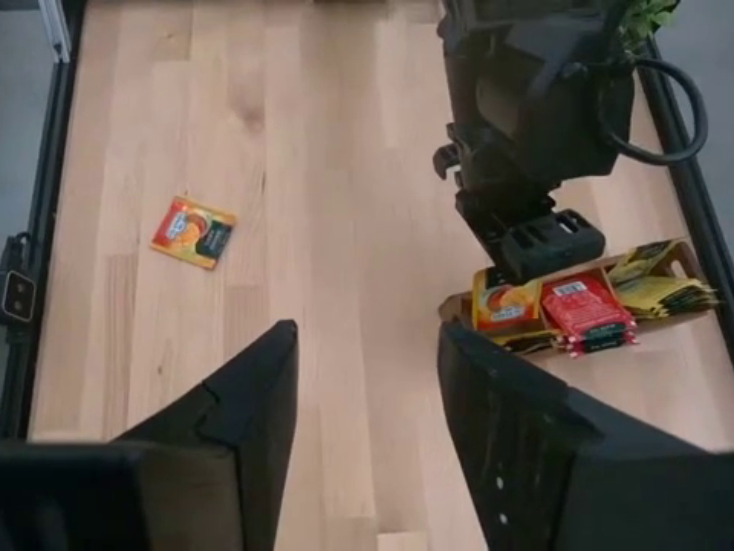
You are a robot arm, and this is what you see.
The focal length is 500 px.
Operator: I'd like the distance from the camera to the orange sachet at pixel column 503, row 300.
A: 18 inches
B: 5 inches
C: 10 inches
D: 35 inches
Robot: A
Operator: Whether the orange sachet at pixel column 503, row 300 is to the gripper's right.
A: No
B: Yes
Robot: B
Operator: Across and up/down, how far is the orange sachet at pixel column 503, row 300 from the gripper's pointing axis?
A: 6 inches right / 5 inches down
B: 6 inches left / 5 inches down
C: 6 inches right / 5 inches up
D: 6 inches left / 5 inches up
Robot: A
